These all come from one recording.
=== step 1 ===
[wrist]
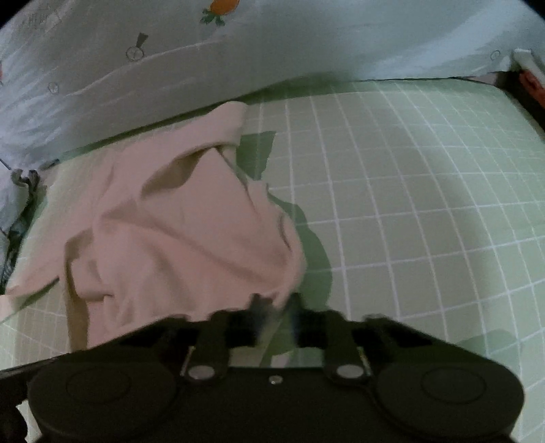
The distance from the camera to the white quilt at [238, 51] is 24.1 cm.
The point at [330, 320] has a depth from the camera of 8.9 cm.
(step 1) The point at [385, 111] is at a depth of 28.4 cm.
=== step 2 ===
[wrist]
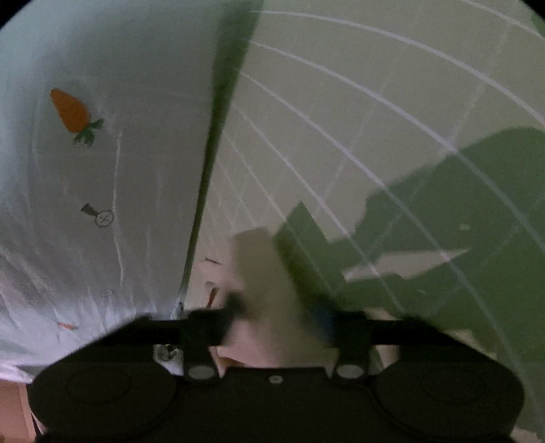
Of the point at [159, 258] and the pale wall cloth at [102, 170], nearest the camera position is the pale wall cloth at [102, 170].
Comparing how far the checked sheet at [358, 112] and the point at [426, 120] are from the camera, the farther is the checked sheet at [358, 112].
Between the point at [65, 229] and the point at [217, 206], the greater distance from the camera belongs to the point at [217, 206].
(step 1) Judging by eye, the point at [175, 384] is 4.8 cm from the camera.
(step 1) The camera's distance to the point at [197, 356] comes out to 6.1 cm.
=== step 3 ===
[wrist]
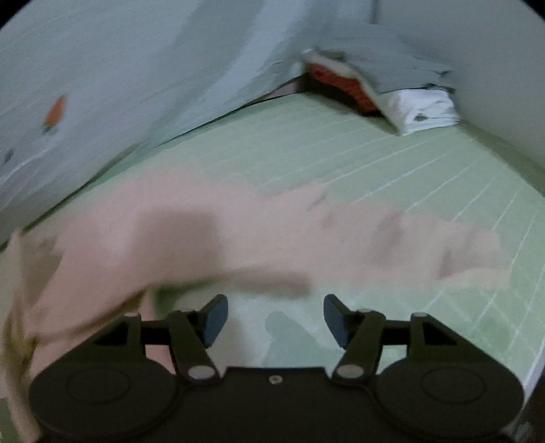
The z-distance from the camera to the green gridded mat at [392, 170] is 30.7 cm.
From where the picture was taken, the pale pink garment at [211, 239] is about 25.1 cm away.
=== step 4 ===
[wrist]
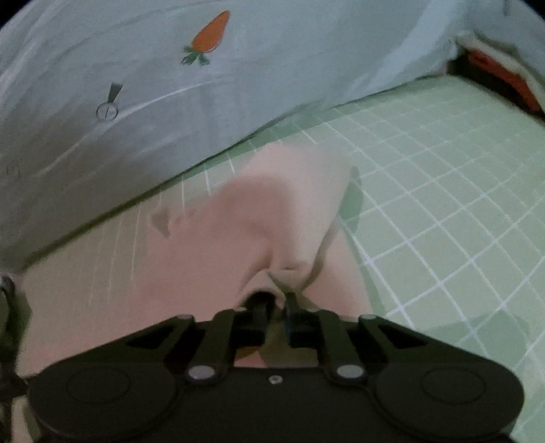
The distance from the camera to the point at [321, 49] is 25.7 cm.
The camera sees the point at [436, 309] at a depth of 14.9 cm.
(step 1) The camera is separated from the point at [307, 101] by 31.8 cm.
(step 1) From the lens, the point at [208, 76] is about 26.6 cm away.
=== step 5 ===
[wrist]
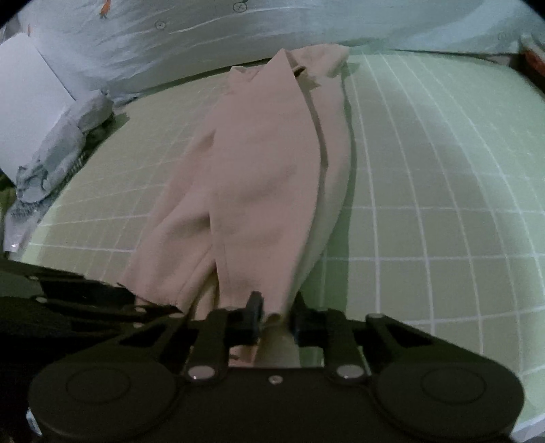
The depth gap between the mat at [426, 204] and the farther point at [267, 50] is 22.2 cm.
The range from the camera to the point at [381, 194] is 19.8 cm.
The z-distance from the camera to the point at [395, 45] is 36.7 cm.
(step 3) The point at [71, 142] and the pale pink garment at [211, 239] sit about 32.2 cm from each other.
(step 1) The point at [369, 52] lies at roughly 26.2 cm from the camera.
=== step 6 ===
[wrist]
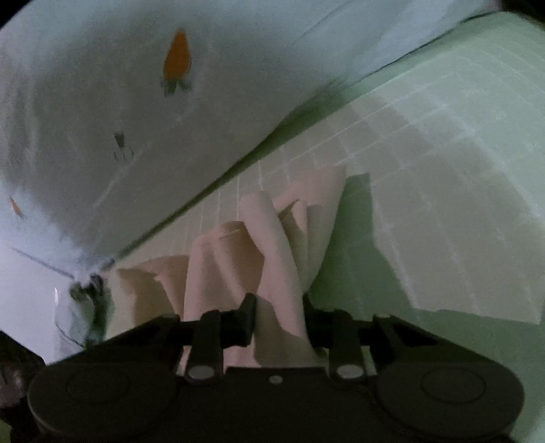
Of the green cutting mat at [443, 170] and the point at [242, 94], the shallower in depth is the green cutting mat at [443, 170].
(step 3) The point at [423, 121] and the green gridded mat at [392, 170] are 17.5 cm apart.
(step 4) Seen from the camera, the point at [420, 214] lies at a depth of 20.2 cm.
